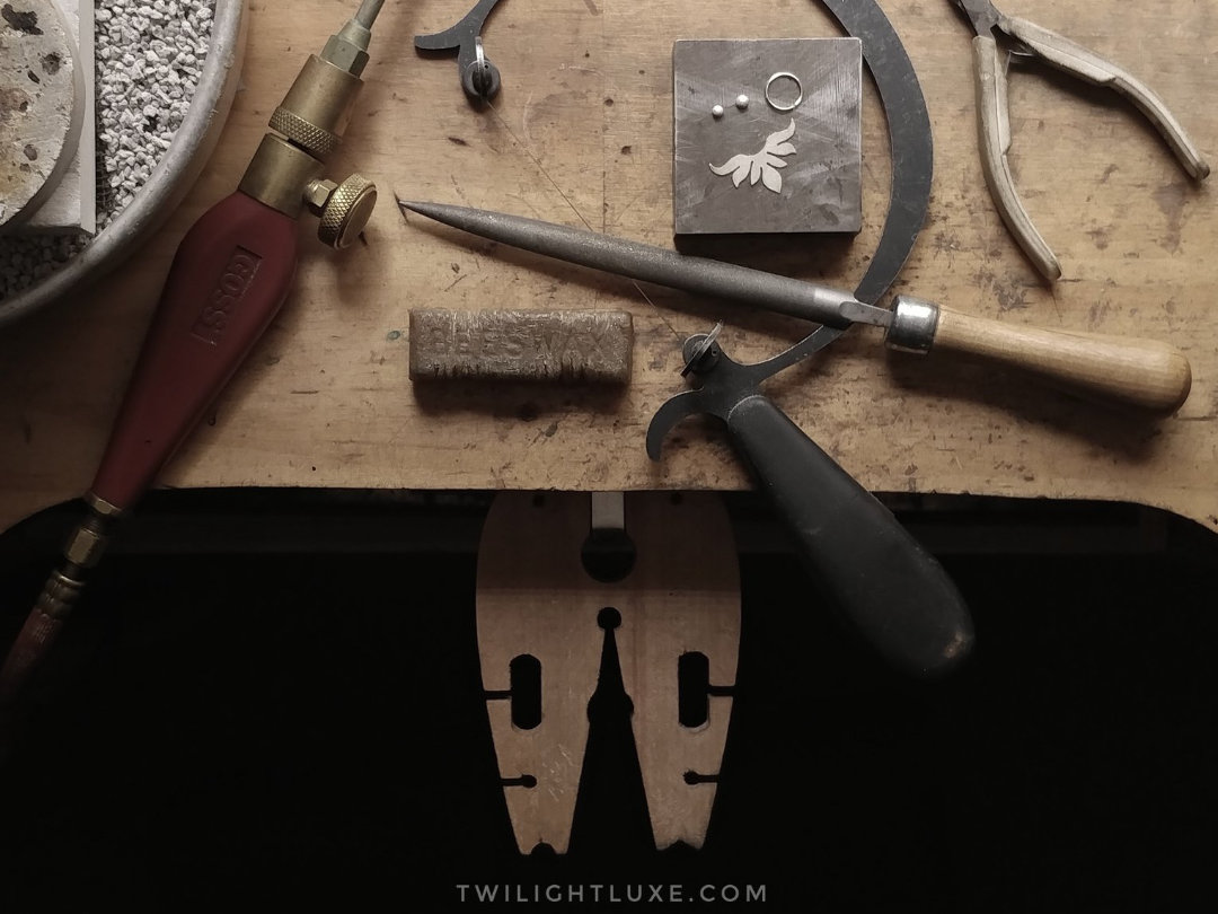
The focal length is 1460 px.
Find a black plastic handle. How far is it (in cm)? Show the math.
Position in the image: (854, 545)
Opposite edges: (737, 404), (954, 665)
Size in pixels = sqrt((954 - 737)^2 + (665 - 404)^2) = 339 px
Actual size: about 11.7 cm
Depth = focal length * actual size / size in pixels = 1460 * 11.7 / 339 = 50.4 cm
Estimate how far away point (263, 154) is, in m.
0.507
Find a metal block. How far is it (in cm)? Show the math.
Position in the image: (765, 135)
Opposite edges: (741, 230), (794, 38)
Size in pixels = sqrt((794 - 741)^2 + (230 - 38)^2) = 199 px
Actual size: about 7.0 cm
Depth = focal length * actual size / size in pixels = 1460 * 7.0 / 199 = 51.4 cm
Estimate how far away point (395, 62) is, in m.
0.526
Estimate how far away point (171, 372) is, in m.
0.508
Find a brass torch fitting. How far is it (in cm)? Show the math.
Position in the image: (308, 122)
Opposite edges: (267, 204), (377, 5)
Size in pixels = sqrt((377 - 267)^2 + (204 - 5)^2) = 227 px
Actual size: about 7.9 cm
Depth = focal length * actual size / size in pixels = 1460 * 7.9 / 227 = 50.8 cm
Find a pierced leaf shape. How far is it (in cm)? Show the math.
Position in the image: (761, 161)
Opposite edges: (732, 179), (792, 143)
Size in pixels = sqrt((792 - 732)^2 + (179 - 143)^2) = 70 px
Actual size: about 2.4 cm
Depth = focal length * actual size / size in pixels = 1460 * 2.4 / 70 = 50.1 cm
